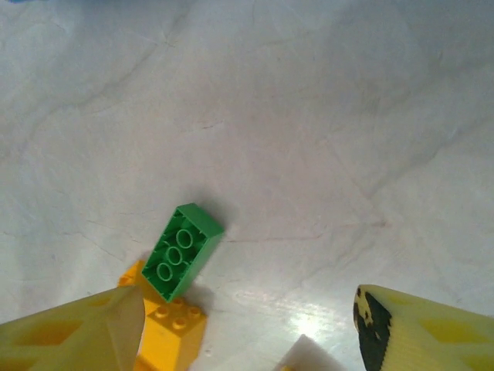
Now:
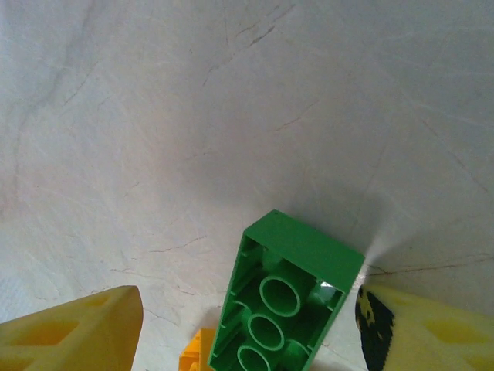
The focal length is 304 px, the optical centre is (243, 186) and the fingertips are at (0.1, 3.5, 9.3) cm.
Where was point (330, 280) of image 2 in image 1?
[205, 232]
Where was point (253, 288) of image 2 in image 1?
[173, 235]
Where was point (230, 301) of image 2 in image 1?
[161, 240]
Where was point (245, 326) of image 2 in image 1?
[165, 253]
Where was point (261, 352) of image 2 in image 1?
[169, 266]
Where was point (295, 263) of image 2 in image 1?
[193, 223]
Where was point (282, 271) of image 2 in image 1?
[188, 228]
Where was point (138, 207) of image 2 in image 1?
[120, 185]
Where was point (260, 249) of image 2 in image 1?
[182, 216]
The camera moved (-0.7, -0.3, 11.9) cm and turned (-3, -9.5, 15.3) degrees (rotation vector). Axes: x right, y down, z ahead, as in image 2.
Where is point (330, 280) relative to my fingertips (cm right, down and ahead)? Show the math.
Match in image 1: (205, 232)
Lens distortion: small
Without the rotation = (205, 232) rotated by (3, 9.5, -15.3) degrees = (266, 217)
Parallax in x = 266 - 330 = -64 px
Pixels from centre = 266 - 243 = 23 px
Depth = (focal length * move right - pixels from centre * move ahead) / parallax = (304 * (-0.7) - 23 * 11.9) / (-64) = (-212.8 - 273.7) / (-64) = -486.5 / (-64) = 7.6 cm
Right of the camera = (x - centre x) * depth / focal length = (330 - 243) * 7.6 / 304 = 2.2 cm
Down from the camera = (y - centre y) * depth / focal length = (280 - 186) * 7.6 / 304 = 2.4 cm
Offset = (right, down, depth) - fingertips = (2.2, 2.4, 7.6) - (0.1, 3.5, 9.3) = (2.1, -1.1, -1.7) cm
Is that point where the fingertips would close? maybe
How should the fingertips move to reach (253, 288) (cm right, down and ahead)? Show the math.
Match in image 1: (173, 235)
Lens distortion: small
Without the rotation = (173, 235) rotated by (3, 9.5, -15.3) degrees = (237, 228)
Parallax in y = 228 - 288 = -60 px
Pixels from centre = 228 - 186 = 42 px
Depth = (focal length * move down - pixels from centre * move ahead) / parallax = (304 * (-0.3) - 42 * 11.9) / (-60) = (-91.2 - 499.8) / (-60) = -591 / (-60) = 9.8 cm
Right of the camera = (x - centre x) * depth / focal length = (253 - 243) * 9.8 / 304 = 0.3 cm
Down from the camera = (y - centre y) * depth / focal length = (288 - 186) * 9.8 / 304 = 3.3 cm
Offset = (right, down, depth) - fingertips = (0.3, 3.3, 9.8) - (0.1, 3.5, 9.3) = (0.2, -0.2, 0.5) cm
Is that point where the fingertips would close? maybe
